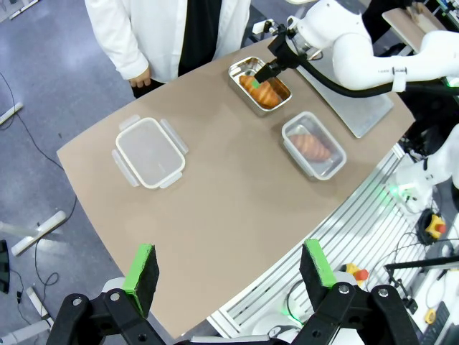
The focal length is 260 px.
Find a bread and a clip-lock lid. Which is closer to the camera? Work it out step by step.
Bread: at (308, 144), depth ≈ 74.0 cm
Clip-lock lid: at (145, 146), depth ≈ 66.9 cm
Compare the depths: 66.9 < 74.0
Answer: clip-lock lid
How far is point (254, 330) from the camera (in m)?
0.692
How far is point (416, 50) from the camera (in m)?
1.279
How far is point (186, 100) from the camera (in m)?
0.732
